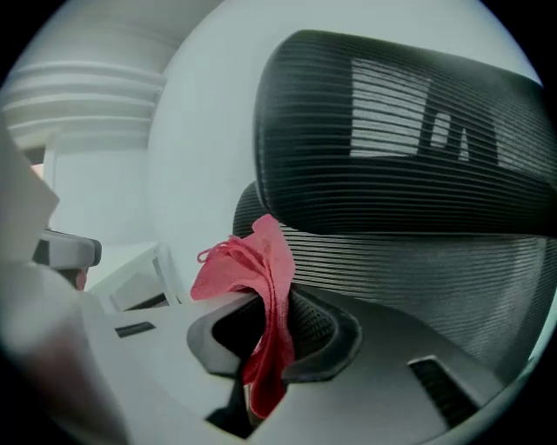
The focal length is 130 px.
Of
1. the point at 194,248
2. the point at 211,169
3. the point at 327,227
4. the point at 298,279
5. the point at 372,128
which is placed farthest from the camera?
the point at 194,248

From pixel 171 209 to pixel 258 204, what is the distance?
0.642 m

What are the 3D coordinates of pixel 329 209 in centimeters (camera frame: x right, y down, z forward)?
(3.0, -0.6, 7.6)

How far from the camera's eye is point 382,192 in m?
0.062

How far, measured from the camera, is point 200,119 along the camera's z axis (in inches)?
13.65

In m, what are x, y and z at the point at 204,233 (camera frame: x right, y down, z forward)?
(-0.240, 0.042, 0.388)

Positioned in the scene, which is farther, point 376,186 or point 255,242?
point 255,242

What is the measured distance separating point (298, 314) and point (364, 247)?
7.9 centimetres

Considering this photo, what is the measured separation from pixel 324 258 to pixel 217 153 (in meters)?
0.363

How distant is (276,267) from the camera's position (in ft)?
0.315

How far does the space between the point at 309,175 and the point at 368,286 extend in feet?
0.373

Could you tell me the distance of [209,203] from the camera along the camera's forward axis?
35.5cm

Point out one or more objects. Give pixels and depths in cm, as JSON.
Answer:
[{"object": "red cloth", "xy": [252, 268], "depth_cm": 10.3}]

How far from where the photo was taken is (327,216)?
8.0 centimetres

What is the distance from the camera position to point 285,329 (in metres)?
0.087

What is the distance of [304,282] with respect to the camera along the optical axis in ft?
0.438

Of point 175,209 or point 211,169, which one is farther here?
point 175,209

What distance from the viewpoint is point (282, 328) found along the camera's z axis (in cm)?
8.7
